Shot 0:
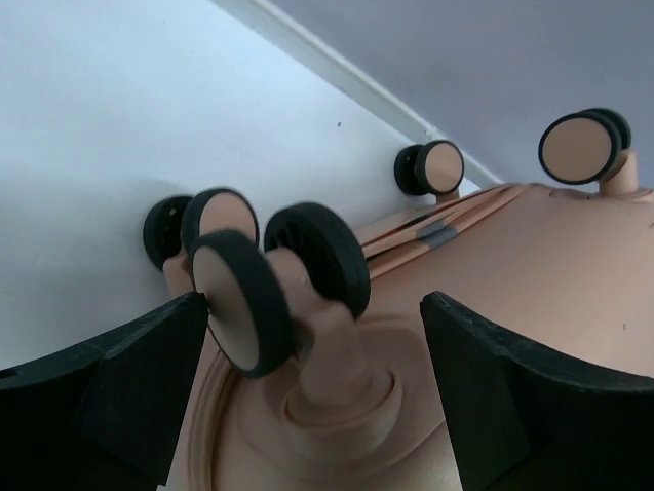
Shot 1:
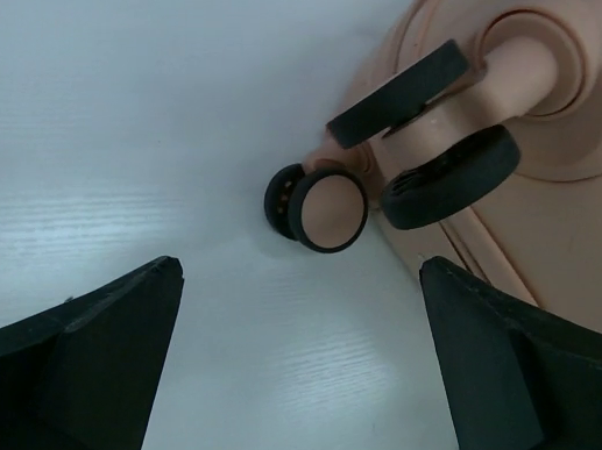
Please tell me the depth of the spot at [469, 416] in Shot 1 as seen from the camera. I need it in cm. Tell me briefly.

Its depth is about 10.5 cm.

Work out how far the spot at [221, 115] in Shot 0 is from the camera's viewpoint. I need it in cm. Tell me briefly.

Roughly 29.4 cm.

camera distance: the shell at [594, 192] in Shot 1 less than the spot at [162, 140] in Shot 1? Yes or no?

Yes.

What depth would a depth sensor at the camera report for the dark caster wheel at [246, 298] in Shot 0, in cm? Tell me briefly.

The camera is 13.2 cm from the dark caster wheel at [246, 298] in Shot 0.

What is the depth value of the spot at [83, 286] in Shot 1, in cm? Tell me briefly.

The depth is 28.2 cm.

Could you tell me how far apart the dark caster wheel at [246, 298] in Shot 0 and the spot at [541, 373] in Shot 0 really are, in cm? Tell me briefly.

Somewhere around 9.1 cm.

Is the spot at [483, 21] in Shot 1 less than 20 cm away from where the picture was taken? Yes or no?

Yes.

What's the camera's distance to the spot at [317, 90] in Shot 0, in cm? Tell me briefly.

35.6 cm.

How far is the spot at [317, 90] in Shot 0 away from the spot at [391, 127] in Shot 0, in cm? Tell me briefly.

~10.3 cm

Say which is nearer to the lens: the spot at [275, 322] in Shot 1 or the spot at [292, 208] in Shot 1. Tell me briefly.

Looks like the spot at [292, 208] in Shot 1.

